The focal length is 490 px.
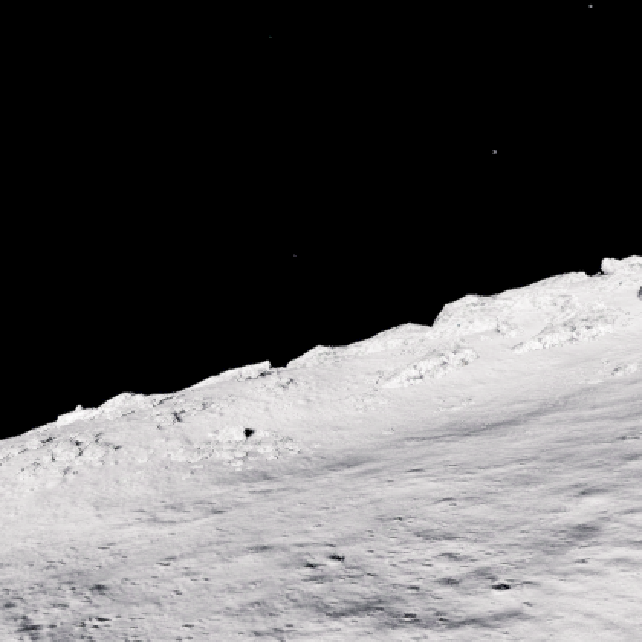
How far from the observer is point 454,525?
2015cm

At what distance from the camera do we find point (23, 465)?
45400mm

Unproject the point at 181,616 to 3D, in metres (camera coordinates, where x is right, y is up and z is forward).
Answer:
(-4.57, -9.66, 17.52)

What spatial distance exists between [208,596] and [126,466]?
83.4 feet

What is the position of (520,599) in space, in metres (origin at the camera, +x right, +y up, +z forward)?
(5.68, -7.80, 14.56)

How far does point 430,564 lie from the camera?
17679 millimetres

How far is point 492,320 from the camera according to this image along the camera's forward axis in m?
68.5

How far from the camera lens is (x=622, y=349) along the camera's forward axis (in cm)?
4911

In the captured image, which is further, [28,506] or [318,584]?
[28,506]

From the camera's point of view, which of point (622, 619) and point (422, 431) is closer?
point (622, 619)

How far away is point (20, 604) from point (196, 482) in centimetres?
1589

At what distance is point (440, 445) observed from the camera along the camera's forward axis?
1342 inches

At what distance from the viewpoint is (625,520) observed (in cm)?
1696

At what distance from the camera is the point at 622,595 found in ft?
44.6

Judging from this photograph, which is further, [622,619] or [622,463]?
[622,463]

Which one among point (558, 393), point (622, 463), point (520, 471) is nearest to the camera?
point (622, 463)

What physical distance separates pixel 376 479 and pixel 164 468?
63.4ft

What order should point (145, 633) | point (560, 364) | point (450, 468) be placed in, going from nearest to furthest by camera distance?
point (145, 633)
point (450, 468)
point (560, 364)

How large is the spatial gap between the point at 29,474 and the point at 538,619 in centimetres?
4133

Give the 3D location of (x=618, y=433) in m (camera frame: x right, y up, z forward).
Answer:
(15.54, -5.76, 25.72)

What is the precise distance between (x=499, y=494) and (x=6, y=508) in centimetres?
3456

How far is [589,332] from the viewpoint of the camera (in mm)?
54235

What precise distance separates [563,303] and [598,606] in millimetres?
56553
